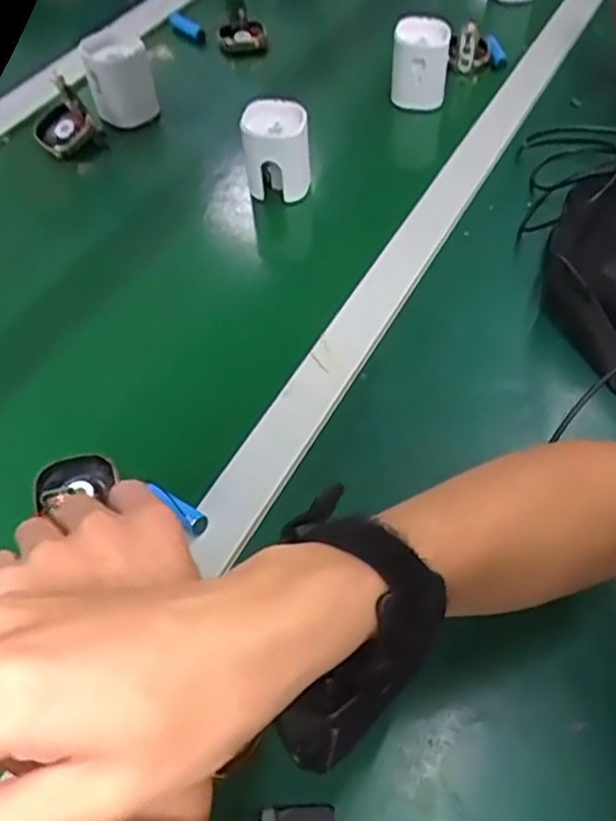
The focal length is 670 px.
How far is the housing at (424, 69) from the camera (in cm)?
69.3
